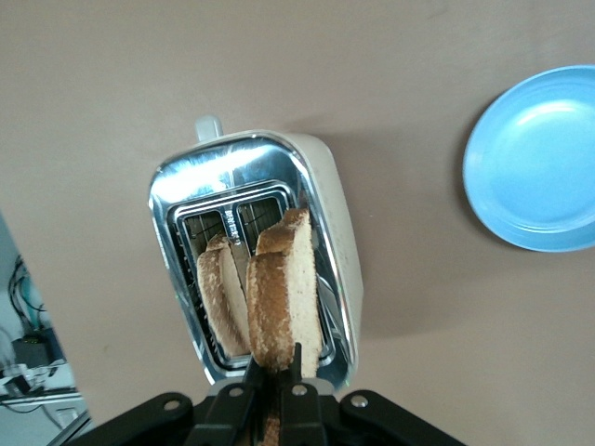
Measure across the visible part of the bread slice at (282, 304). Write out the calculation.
Real span ~ 6.5 cm
Opposite edges: (276, 224), (288, 366)
Span in the image = sqrt((288 - 276)**2 + (366 - 224)**2) = 143 px
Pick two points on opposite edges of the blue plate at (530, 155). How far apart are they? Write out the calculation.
Real span ~ 18.7 cm
Opposite edges: (528, 79), (528, 248)
Span in the image = 248 - 79 = 169 px
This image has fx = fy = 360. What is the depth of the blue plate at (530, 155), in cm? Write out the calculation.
Depth = focal length * real span / span in the image = 360 * 18.7 / 169 = 39.8 cm
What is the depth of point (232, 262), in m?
0.299
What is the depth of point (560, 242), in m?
0.412
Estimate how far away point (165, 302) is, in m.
0.551
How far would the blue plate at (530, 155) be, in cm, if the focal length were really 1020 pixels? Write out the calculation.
Depth = focal length * real span / span in the image = 1020 * 18.7 / 169 = 112.9 cm
